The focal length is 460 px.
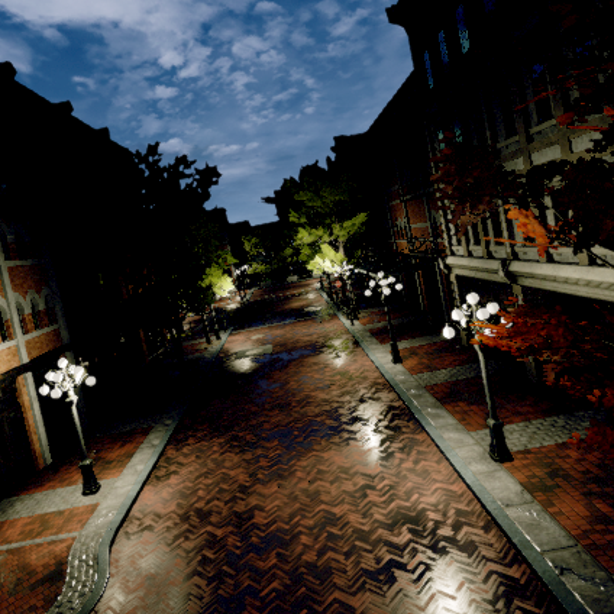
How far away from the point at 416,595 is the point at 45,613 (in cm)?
650

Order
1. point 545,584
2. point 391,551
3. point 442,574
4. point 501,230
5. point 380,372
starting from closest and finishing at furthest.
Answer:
point 545,584 < point 442,574 < point 391,551 < point 501,230 < point 380,372

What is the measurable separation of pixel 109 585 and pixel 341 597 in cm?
448

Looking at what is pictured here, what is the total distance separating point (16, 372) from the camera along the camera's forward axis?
14.1 m

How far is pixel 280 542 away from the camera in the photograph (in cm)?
943

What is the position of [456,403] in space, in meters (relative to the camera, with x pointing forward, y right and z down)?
(14.12, 4.31, 2.75)

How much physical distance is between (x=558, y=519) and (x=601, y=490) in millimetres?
1245

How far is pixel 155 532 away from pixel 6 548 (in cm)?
353

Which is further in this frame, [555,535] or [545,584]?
[555,535]

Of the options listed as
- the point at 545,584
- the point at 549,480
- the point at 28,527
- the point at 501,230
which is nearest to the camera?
the point at 545,584

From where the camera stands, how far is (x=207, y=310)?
1953 inches

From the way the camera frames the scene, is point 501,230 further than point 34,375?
No

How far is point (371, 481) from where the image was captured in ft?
36.1

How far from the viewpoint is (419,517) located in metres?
9.46

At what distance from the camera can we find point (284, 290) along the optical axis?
56201mm

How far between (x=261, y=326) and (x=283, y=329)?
125 inches

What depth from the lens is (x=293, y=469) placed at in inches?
479

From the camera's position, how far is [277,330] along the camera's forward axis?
102 ft

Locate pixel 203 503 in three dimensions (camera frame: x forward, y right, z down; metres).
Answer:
(11.32, -2.51, 4.64)

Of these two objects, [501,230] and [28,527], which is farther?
[501,230]

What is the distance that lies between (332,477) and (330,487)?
440 millimetres

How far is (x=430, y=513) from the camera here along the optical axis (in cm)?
953

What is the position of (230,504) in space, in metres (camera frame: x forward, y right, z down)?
(11.05, -1.80, 4.54)
